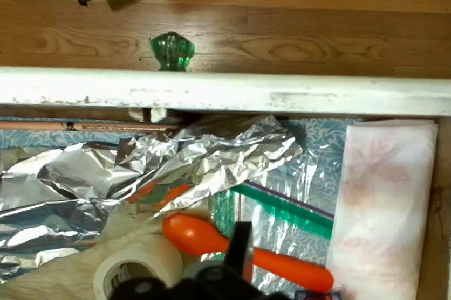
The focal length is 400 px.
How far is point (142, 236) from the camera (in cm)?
34.4
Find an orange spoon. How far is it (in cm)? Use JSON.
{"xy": [195, 237], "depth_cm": 34.2}
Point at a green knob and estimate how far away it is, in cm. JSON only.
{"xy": [171, 46], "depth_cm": 27.5}
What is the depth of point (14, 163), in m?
0.33
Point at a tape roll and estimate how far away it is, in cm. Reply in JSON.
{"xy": [149, 259], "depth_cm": 30.4}
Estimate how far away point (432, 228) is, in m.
0.32
